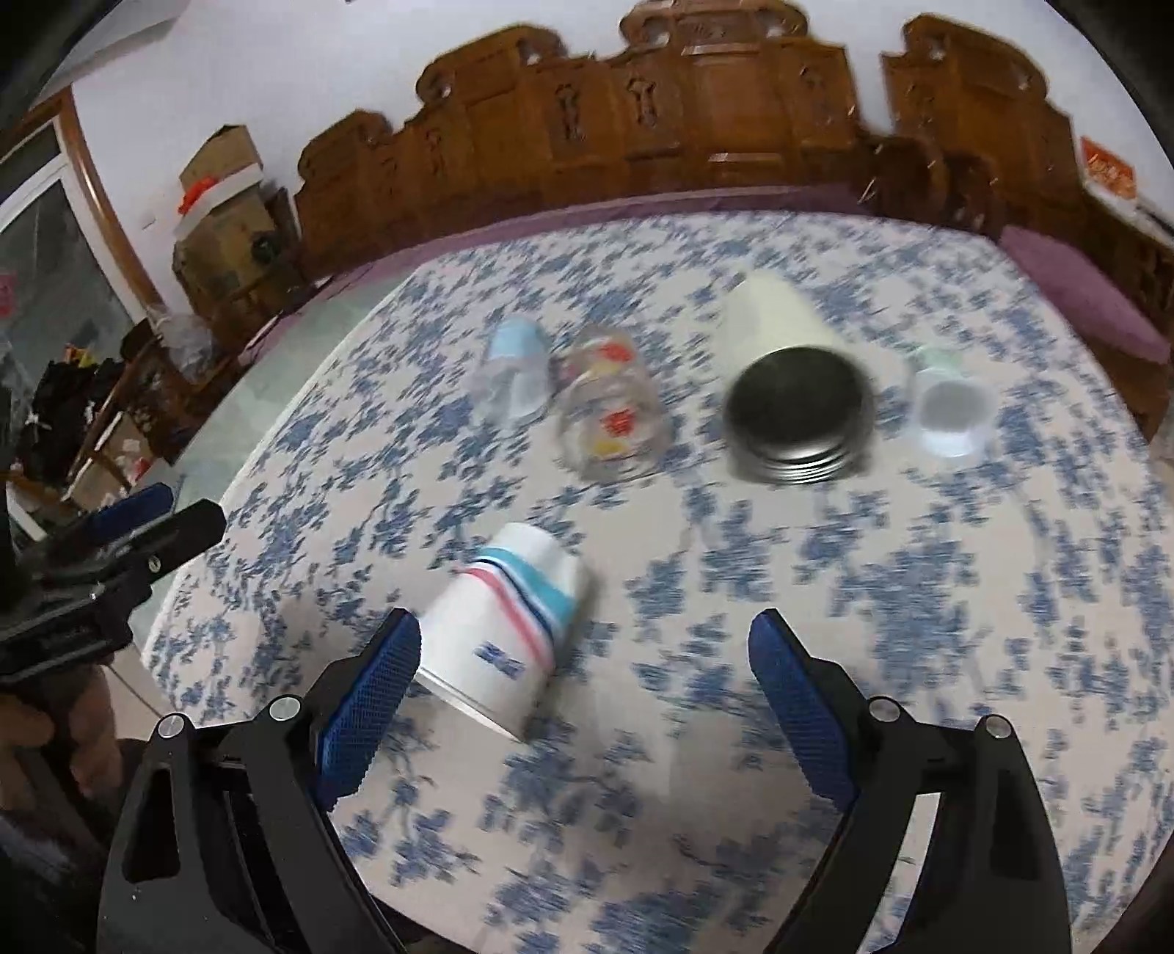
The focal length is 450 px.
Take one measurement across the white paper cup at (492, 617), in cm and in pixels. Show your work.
Real size ≈ 6.0 cm
Endpoints: (442, 592), (562, 653)
Apparent size = sqrt((562 - 442)^2 + (653 - 592)^2) = 135 px
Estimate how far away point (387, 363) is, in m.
0.491
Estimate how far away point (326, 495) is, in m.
0.358
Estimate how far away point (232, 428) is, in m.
0.574
